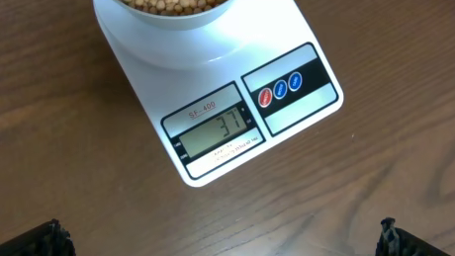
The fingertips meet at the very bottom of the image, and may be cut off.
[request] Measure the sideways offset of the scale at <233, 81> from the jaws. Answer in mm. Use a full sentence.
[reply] The lateral move that lines the hand up with the scale at <233, 81> is 6 mm right.
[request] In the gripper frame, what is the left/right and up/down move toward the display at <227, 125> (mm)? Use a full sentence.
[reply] The alignment correction needed for the display at <227, 125> in the end effector's frame is 1 mm right and 36 mm down.
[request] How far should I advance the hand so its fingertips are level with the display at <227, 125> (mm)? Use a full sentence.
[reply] Projected onto the approach axis, the distance from the fingertips to the display at <227, 125> comes to 163 mm.
